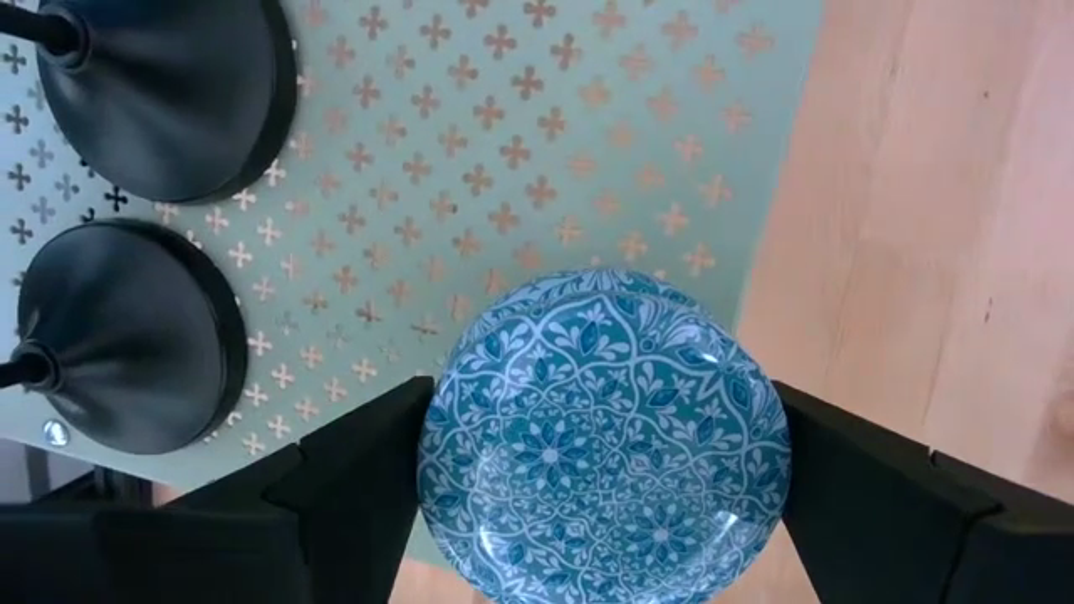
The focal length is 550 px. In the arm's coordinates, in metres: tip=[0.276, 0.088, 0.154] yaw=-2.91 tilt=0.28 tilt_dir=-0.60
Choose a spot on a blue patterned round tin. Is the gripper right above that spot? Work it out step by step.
Blue patterned round tin: pixel (604, 437)
Spot straight below the gripper: (592, 401)
Offset right in the image ~ 0.004 m
Offset up in the image ~ 0.001 m
Image right, in the arm's axes = (cos(yaw), sin(yaw)) = (cos(-2.91), sin(-2.91)) = (-0.973, -0.230)
Image up, in the arm's axes = (-sin(yaw), cos(yaw)) = (0.230, -0.973)
Move = offset right * image right + offset up * image up = 0.004 * (-0.973, -0.230) + 0.001 * (0.230, -0.973) = (-0.004, -0.002) m
New position = tip + move = (0.276, 0.088) + (-0.004, -0.002) = (0.272, 0.086) m
Distance to move = sqrt((-0.004)**2 + (-0.002)**2) = 0.004 m
Lined up (within 0.02 m)? 0.004 < 0.02, so yes
